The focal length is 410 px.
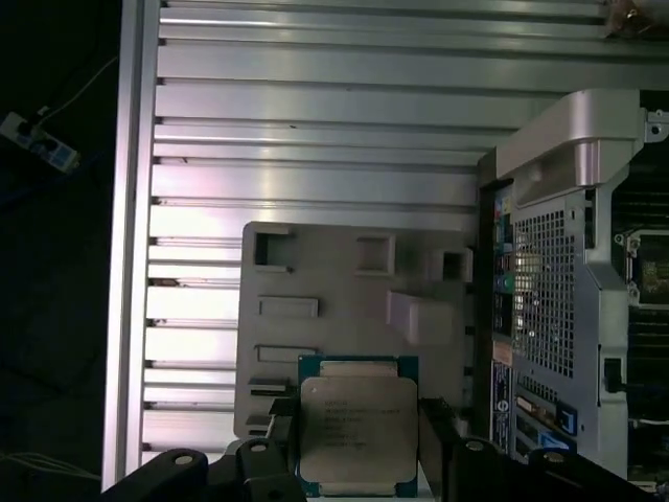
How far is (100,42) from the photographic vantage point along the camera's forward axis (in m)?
1.226

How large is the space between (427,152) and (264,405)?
11.38 inches

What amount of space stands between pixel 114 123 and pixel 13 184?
1.083ft

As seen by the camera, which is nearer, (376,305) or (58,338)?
(376,305)

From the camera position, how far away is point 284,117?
15.98 inches

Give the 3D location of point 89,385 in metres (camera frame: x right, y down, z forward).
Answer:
(-0.700, 0.369, 1.169)

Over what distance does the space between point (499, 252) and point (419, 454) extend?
0.898 ft

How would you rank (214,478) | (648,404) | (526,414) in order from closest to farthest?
(214,478), (526,414), (648,404)

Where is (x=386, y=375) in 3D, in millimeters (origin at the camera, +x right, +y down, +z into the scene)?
(19, 43, 149)

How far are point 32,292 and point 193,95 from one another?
42.70 inches

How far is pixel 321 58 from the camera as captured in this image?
409 millimetres

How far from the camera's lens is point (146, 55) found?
40.4cm

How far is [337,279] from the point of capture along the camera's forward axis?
395 mm

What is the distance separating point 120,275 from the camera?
396 mm

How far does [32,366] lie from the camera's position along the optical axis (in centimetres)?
116.4

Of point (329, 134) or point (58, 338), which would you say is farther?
point (58, 338)

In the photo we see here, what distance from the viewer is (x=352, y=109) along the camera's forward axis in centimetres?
40.8

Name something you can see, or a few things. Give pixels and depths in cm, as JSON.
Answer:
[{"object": "grey plastic fixture", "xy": [345, 298], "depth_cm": 39.5}, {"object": "slatted aluminium table", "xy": [315, 105], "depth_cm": 40.7}, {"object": "cpu", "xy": [358, 431], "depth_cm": 14.5}]
